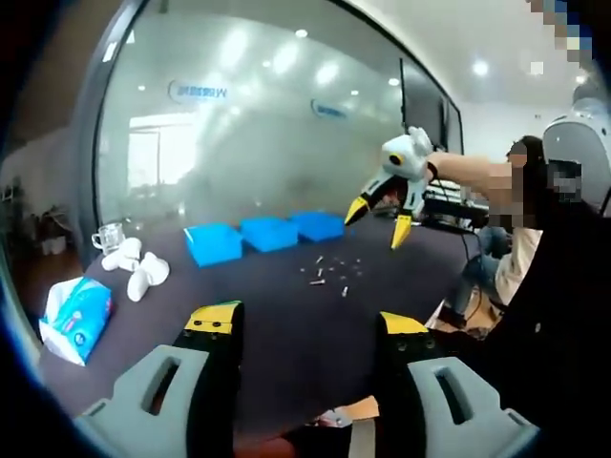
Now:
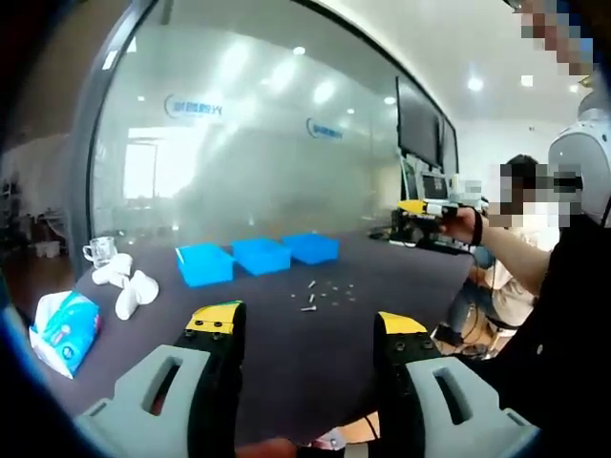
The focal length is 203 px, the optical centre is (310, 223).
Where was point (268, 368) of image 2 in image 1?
[279, 340]
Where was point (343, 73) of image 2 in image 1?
[346, 55]
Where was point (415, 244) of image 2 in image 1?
[421, 223]
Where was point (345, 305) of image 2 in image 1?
[352, 279]
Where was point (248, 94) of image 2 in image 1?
[251, 77]
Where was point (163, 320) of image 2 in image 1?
[174, 299]
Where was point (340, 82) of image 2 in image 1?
[343, 64]
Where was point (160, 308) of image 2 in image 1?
[171, 288]
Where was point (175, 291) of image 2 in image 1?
[185, 271]
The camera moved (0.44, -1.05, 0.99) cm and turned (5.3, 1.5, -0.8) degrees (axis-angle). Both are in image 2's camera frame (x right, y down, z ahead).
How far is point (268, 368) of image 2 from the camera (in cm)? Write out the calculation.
In image 1: (279, 340)
Lens distortion: too large to triangulate
Estimated depth ≈ 19.0 cm
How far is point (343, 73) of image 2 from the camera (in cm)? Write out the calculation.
In image 1: (346, 55)
Lens distortion: too large to triangulate
Estimated depth ≈ 100.2 cm
